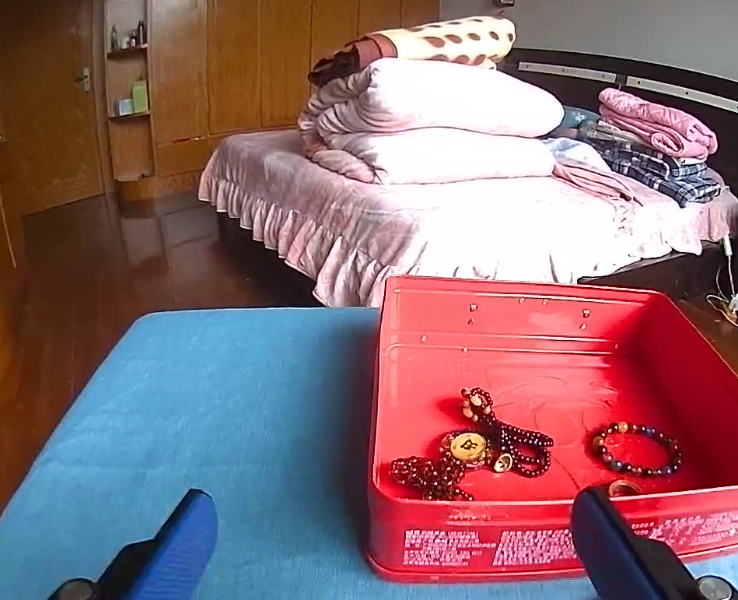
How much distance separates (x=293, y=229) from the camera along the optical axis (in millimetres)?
1344

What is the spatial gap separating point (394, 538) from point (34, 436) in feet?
3.99

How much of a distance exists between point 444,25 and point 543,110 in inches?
14.76

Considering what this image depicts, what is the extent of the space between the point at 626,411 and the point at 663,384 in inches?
2.12

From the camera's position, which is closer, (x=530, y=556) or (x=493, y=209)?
(x=530, y=556)

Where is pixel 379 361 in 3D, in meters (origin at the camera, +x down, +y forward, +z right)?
(0.035, 0.270, 0.006)

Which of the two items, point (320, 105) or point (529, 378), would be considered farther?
point (320, 105)

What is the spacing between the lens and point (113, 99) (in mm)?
2776

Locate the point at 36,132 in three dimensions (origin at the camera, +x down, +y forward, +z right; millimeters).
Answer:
(-1324, 2765, -2468)

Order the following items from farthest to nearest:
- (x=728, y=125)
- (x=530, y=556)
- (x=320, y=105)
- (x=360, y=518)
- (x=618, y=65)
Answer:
(x=618, y=65) > (x=728, y=125) > (x=320, y=105) > (x=360, y=518) > (x=530, y=556)

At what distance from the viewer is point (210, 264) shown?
6.561 ft

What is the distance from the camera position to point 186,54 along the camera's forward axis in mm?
2706

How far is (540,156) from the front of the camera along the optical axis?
1.31 m

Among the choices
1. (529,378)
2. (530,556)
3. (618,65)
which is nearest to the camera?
(530,556)

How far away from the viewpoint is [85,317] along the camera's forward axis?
1.56 meters

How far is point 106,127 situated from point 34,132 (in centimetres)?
61.6

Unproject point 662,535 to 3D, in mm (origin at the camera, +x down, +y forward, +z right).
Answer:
(113, 183, 146)

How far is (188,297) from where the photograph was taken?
170.7 centimetres

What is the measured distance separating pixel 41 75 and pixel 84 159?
0.79 m

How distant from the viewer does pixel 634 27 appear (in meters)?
2.09

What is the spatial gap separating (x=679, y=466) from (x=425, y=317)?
228mm

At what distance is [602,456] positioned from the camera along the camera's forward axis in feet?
0.91

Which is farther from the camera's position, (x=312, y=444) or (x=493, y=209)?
(x=493, y=209)
